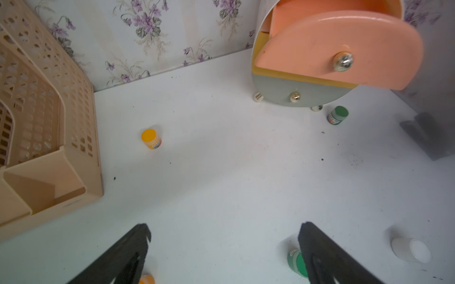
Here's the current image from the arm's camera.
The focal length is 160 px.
Looking at this frame, should the TCP go left to align with the green can seen at (338, 114)? Answer yes or no.
Answer:
No.
Project the fingertip-to-green can seen at (338, 114) vector onto the approach axis: how long is it in cm?
Answer:
30.5 centimeters.
